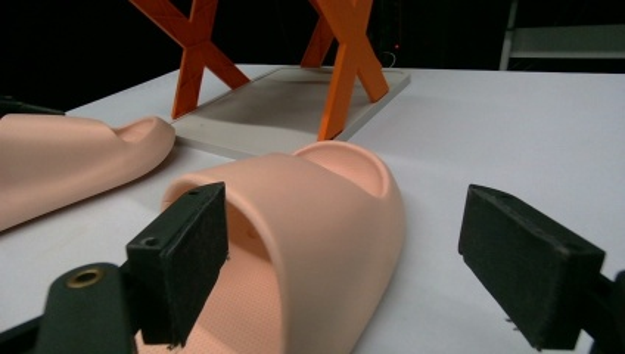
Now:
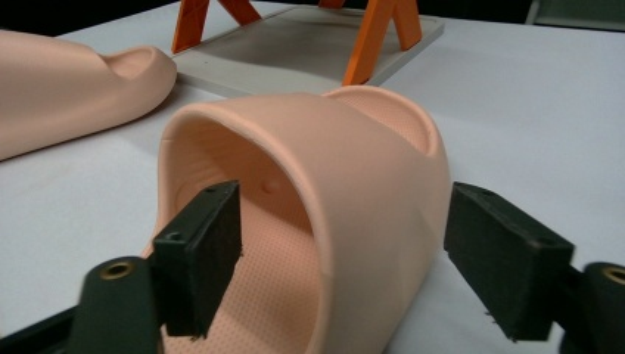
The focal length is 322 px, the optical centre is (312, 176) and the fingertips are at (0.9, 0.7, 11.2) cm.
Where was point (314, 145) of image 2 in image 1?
[275, 199]
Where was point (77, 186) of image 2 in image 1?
[90, 244]
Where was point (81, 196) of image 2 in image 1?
[94, 253]
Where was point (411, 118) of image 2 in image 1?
[370, 166]
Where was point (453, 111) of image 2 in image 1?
[418, 154]
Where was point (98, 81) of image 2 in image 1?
[107, 147]
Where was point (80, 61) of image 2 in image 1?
[92, 133]
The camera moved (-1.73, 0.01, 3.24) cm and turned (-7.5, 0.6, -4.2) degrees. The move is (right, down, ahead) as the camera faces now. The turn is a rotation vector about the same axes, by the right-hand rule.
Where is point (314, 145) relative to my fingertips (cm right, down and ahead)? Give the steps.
In image 1: (275, 199)
Lens distortion: small
Corrected for the turn = (275, 199) rotated by (7.5, -0.6, 4.2) degrees = (272, 154)
Shift in x = 272 - 314 = -42 px
Pixels from centre = 272 - 312 = -40 px
Depth = (focal length * move right - pixels from centre * move ahead) / shift = (322 * (-1.73) - (-40) * 3.24) / (-42) = (-557.06 - (-129.6)) / (-42) = -427.46 / (-42) = 10.2 cm
Right of the camera = (x - centre x) * depth / focal length = (314 - 312) * 10.2 / 322 = 0.1 cm
Down from the camera = (y - centre y) * depth / focal length = (145 - 176) * 10.2 / 322 = -1.0 cm
Offset = (right, down, depth) - fingertips = (0.1, -1.0, 10.2) - (0.9, 0.7, 11.2) = (-0.8, -1.7, -1.0) cm
Between the fingers? no
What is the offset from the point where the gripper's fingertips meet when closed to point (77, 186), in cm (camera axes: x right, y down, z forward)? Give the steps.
In image 1: (90, 244)
Lens distortion: small
Corrected for the turn = (90, 244) rotated by (7.5, -0.6, 4.2) degrees = (86, 185)
Shift in x = 86 - 77 = 9 px, too small to triangulate
Depth by eye ~ 21.7 cm
Right of the camera ~ -16.0 cm
Down from the camera ~ 0.7 cm
Offset = (right, down, depth) - fingertips = (-16.0, 0.7, 21.7) - (0.9, 0.7, 11.2) = (-16.9, 0.0, 10.5) cm
Between the fingers? no
